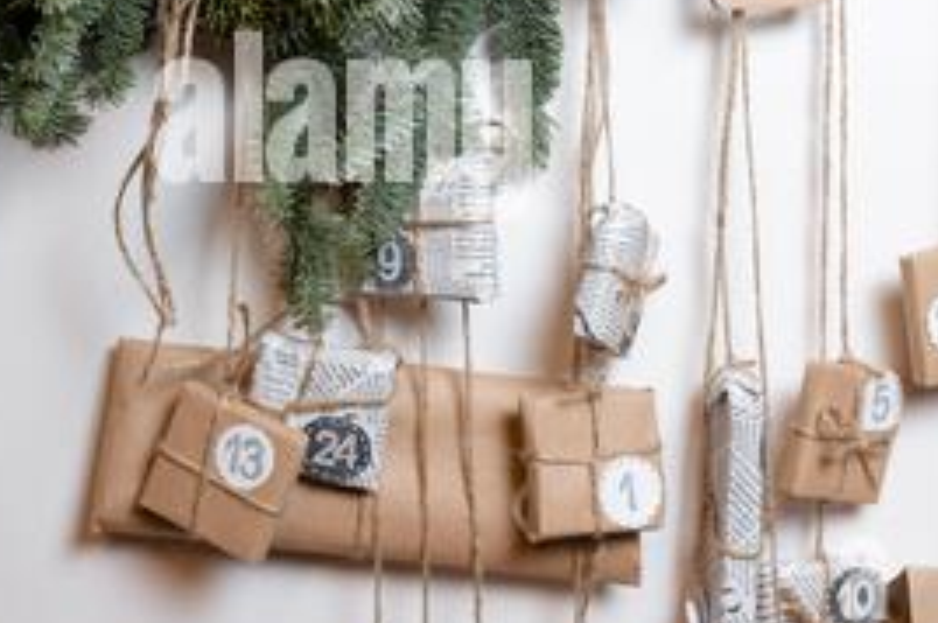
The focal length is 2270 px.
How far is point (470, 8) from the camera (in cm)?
98.7
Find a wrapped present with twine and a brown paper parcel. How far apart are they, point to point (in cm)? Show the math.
Wrapped present with twine: pixel (733, 516), depth ≈ 100.9 cm
Brown paper parcel: pixel (355, 509), depth ≈ 103.0 cm
Offset in the image plane ≈ 16.8 cm
Depth offset = 103.0 - 100.9 = 2.1 cm
Straight-line distance = sqrt(offset in the image plane^2 + depth offset^2) = sqrt(16.8^2 + 2.1^2) = 16.9 cm
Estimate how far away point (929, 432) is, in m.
1.041
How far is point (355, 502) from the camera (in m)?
1.030
